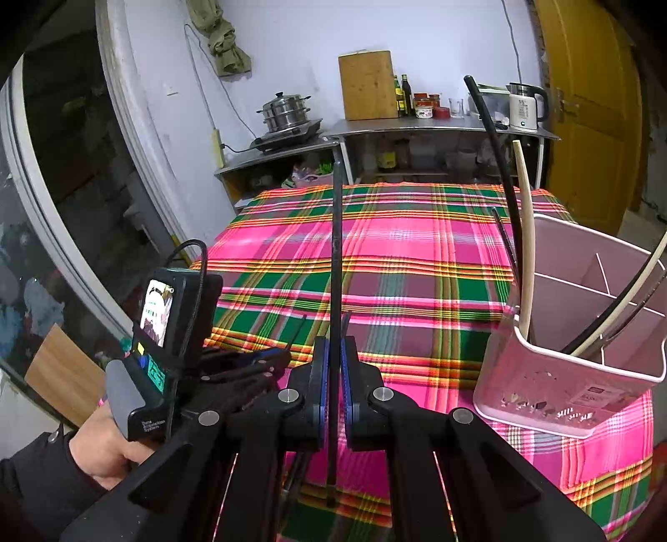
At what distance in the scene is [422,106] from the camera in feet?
3.660

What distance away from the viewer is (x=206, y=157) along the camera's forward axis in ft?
3.866

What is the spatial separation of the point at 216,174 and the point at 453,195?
4.226 ft

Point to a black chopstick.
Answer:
(337, 249)

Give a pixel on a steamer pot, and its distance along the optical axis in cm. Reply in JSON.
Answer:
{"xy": [286, 111], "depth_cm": 112.2}

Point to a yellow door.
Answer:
(591, 104)

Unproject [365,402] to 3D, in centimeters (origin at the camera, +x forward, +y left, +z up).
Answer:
(7.7, -1.1, -4.0)

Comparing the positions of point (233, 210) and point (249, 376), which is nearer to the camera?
point (249, 376)

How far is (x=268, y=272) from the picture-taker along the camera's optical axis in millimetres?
387

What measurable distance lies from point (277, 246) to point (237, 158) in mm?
1200

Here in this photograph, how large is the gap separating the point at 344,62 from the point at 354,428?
5.432 feet

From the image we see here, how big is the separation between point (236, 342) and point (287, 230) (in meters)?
0.250

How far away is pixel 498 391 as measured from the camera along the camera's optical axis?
0.149m

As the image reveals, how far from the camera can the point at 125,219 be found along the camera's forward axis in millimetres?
1968

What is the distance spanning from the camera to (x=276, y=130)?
1201 millimetres

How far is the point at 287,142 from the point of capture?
1138 mm

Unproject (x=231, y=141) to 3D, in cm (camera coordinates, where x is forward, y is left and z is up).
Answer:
(134.1, 61.9, 85.6)

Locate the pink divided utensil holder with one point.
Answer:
(575, 375)

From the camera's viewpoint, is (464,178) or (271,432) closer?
(271,432)

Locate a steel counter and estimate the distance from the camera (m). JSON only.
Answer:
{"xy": [417, 124], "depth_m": 0.993}

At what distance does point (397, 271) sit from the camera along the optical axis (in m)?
0.318

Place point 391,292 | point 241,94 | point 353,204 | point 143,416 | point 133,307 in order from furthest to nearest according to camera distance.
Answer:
point 133,307
point 241,94
point 353,204
point 391,292
point 143,416
